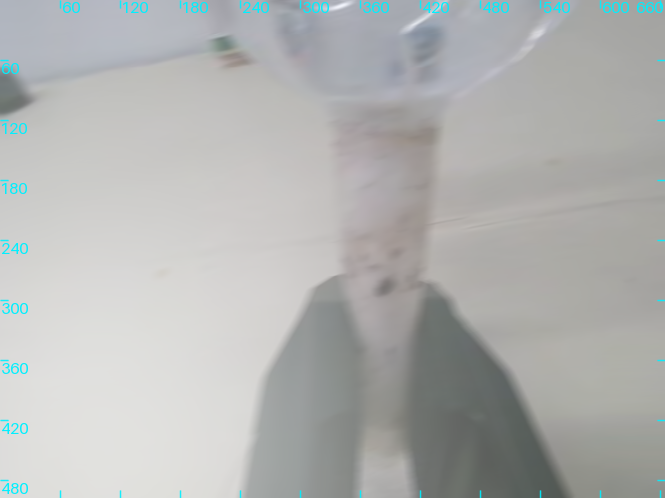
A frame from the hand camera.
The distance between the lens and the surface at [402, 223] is 6 centimeters.
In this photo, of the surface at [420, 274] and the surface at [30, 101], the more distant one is the surface at [30, 101].
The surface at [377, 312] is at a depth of 7 centimeters.
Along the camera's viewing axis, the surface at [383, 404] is 7 centimeters out.
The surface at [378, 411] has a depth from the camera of 7 centimeters.
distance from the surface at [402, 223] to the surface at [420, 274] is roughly 1 centimeter
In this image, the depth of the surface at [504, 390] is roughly 6 centimeters.
